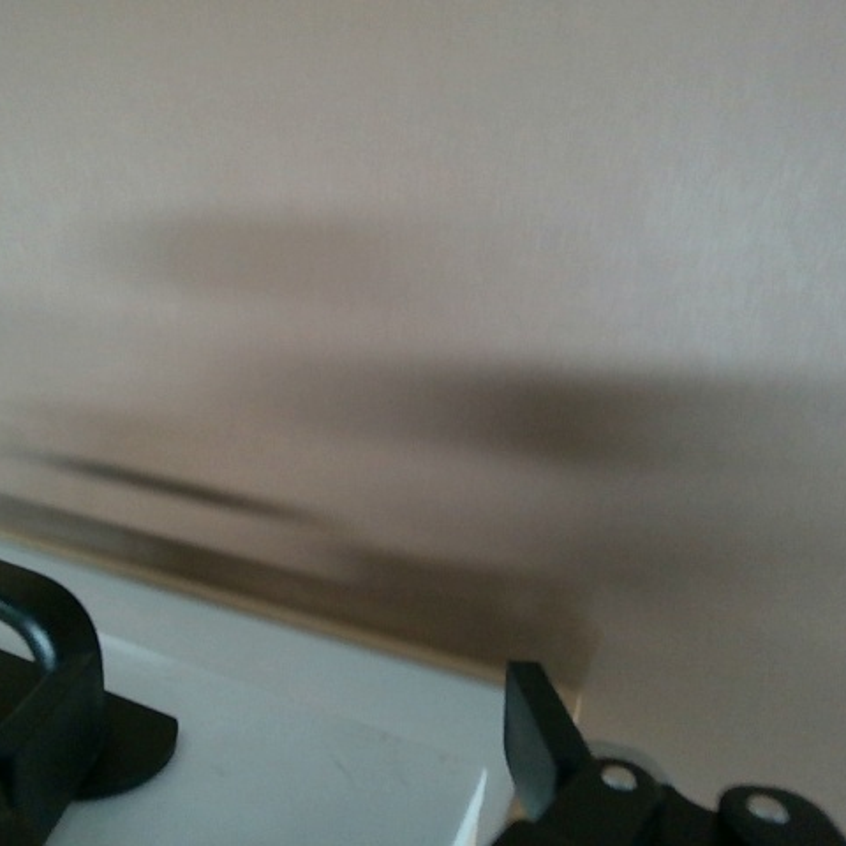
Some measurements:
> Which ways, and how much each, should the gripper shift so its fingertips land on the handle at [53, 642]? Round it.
Left: 6 centimeters, up: 1 centimeter, back: 1 centimeter.
